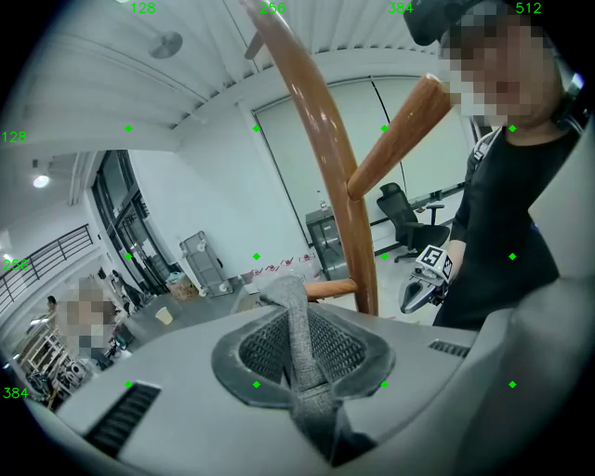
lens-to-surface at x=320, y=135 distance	0.11 m.
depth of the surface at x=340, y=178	0.12 m.
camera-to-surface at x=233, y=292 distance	2.12 m.
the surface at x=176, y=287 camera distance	2.24 m.
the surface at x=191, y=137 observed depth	1.45 m.
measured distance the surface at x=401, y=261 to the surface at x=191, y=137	3.53 m.
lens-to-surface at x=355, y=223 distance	0.13 m.
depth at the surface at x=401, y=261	1.83 m.
